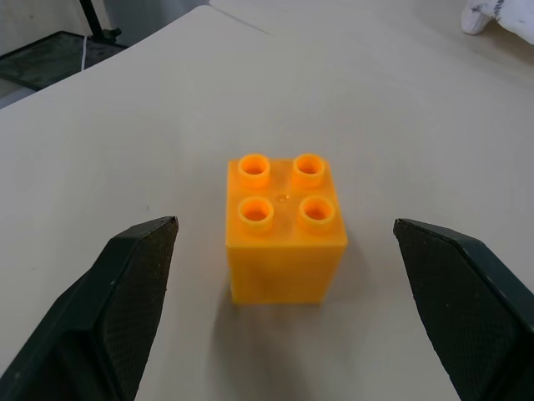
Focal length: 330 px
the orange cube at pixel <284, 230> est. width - 0.03 m
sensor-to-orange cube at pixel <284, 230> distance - 0.09 m
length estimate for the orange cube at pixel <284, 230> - 0.05 m
